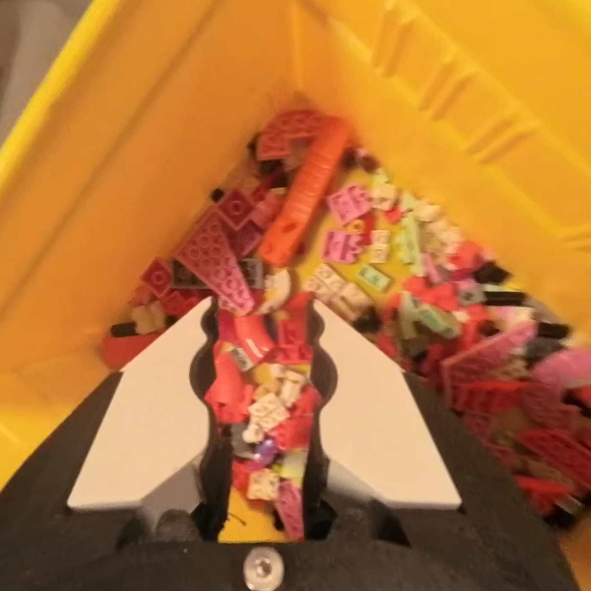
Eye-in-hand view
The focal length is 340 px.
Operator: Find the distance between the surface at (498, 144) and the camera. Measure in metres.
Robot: 0.12 metres
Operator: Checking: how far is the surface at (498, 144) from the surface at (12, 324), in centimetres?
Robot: 19 centimetres
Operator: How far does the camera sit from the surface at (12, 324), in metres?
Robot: 0.13 metres
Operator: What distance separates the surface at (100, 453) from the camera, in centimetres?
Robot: 6 centimetres
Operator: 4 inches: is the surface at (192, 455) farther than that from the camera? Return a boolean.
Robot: False
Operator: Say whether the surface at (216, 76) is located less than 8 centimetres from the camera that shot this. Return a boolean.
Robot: False
